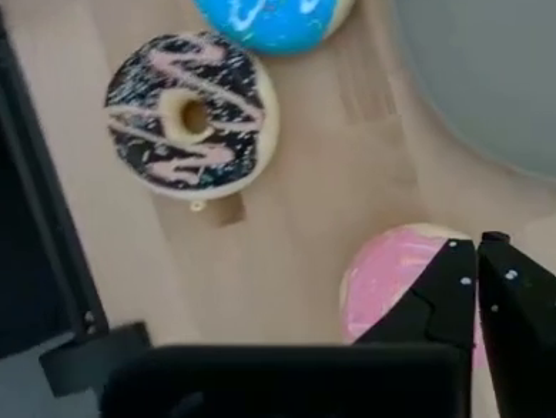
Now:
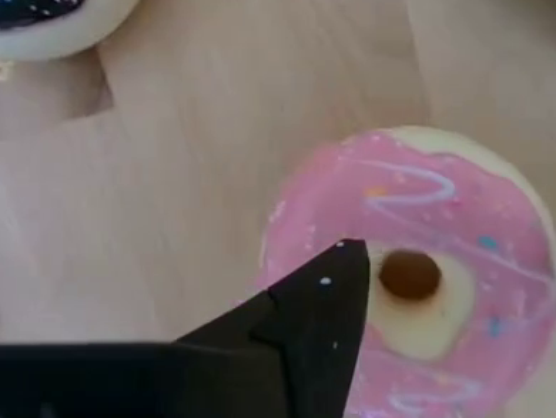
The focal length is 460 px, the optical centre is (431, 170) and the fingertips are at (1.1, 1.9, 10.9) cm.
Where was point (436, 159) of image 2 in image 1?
[435, 240]
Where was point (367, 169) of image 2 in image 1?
[400, 247]
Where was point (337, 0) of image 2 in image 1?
[374, 158]
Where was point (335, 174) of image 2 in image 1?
[384, 250]
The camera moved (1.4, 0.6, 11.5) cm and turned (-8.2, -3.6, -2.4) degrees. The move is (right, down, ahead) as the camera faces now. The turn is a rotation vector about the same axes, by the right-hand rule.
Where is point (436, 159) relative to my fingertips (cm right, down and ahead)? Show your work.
In image 1: (435, 240)
Lens distortion: small
Without the rotation = (435, 240) rotated by (8.2, 3.6, 2.4) degrees = (462, 174)
Shift in x = 462 - 436 = 26 px
Pixels from centre = 462 - 431 = 31 px
Depth = (focal length · move right - pixels from centre · move ahead) / shift = (460 · 1.4 - 31 · 11.5) / 26 = (644 - 356.5) / 26 = 287.5 / 26 = 11.1 cm
Right of the camera = (x - centre x) · depth / focal length = (436 - 431) · 11.1 / 460 = 0.1 cm
Down from the camera = (y - centre y) · depth / focal length = (159 - 170) · 11.1 / 460 = -0.3 cm
From the fingertips = (right, down, depth) - fingertips = (0.1, -0.3, 11.1) - (1.1, 1.9, 10.9) = (-1.0, -2.2, 0.2) cm
Between the fingers? no
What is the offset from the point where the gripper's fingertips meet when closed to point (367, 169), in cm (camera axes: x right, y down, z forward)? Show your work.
In image 1: (400, 247)
Lens distortion: small
Without the rotation = (400, 247) rotated by (8.2, 3.6, 2.4) degrees = (427, 180)
Shift in x = 427 - 367 = 60 px
Pixels from centre = 427 - 431 = -4 px
Depth = (focal length · move right - pixels from centre · move ahead) / shift = (460 · 1.4 - (-4) · 11.5) / 60 = (644 - (-46)) / 60 = 690 / 60 = 11.5 cm
Right of the camera = (x - centre x) · depth / focal length = (367 - 431) · 11.5 / 460 = -1.6 cm
Down from the camera = (y - centre y) · depth / focal length = (169 - 170) · 11.5 / 460 = 0.0 cm
From the fingertips = (right, down, depth) - fingertips = (-1.6, 0.0, 11.5) - (1.1, 1.9, 10.9) = (-2.7, -1.9, 0.6) cm
Between the fingers? maybe
